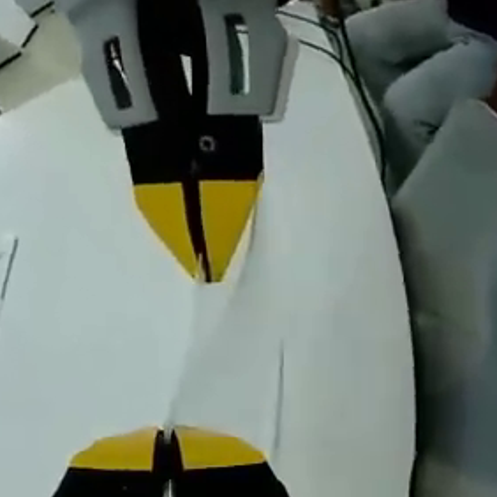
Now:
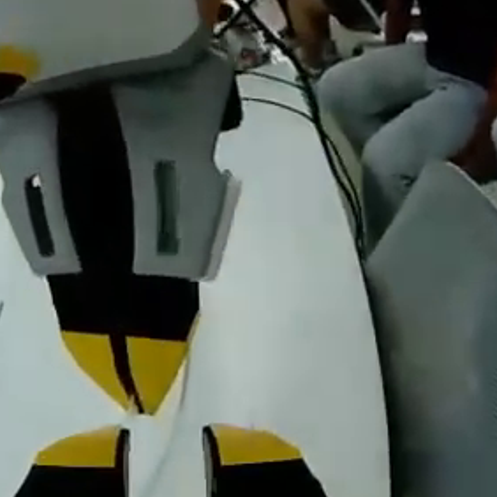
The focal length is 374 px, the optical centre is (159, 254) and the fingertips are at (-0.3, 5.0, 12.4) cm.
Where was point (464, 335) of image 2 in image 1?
[490, 271]
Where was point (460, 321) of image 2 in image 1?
[487, 257]
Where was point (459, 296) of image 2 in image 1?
[488, 234]
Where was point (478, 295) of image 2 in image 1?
out of view
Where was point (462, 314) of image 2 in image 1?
[488, 249]
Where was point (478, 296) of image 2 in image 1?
out of view
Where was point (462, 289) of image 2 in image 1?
[491, 226]
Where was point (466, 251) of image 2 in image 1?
[495, 187]
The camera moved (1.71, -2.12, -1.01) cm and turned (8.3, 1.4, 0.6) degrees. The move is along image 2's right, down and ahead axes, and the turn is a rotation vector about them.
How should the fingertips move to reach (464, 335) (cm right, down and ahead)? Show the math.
Match in image 1: (490, 271)
Lens distortion: too large to triangulate
Depth by eye ≈ 22.1 cm
Right of the camera ≈ 24.7 cm
Down from the camera ≈ 6.6 cm
From the fingertips = (right, down, depth) - fingertips = (24.7, 6.6, 22.1) - (-0.3, 5.0, 12.4) = (25.0, 1.6, 9.7) cm
Between the fingers? no
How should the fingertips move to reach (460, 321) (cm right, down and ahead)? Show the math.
Match in image 1: (487, 257)
Lens distortion: too large to triangulate
Depth by eye ≈ 22.6 cm
Right of the camera ≈ 24.5 cm
Down from the camera ≈ 5.5 cm
From the fingertips = (right, down, depth) - fingertips = (24.5, 5.5, 22.6) - (-0.3, 5.0, 12.4) = (24.8, 0.5, 10.2) cm
Between the fingers? no
